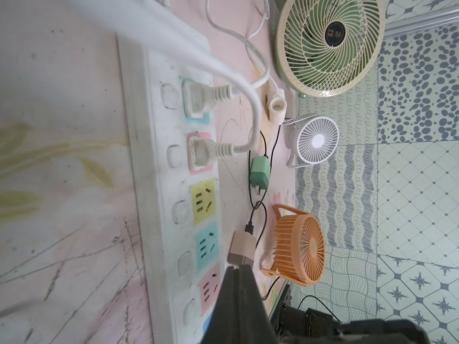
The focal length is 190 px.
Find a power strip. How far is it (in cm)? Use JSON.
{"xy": [177, 192], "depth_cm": 15.5}
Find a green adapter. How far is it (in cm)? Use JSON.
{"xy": [260, 175], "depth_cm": 33.7}
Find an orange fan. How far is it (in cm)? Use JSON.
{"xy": [298, 265], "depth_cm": 37.1}
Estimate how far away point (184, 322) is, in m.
0.162
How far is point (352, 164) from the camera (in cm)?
70.7
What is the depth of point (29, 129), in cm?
10.1
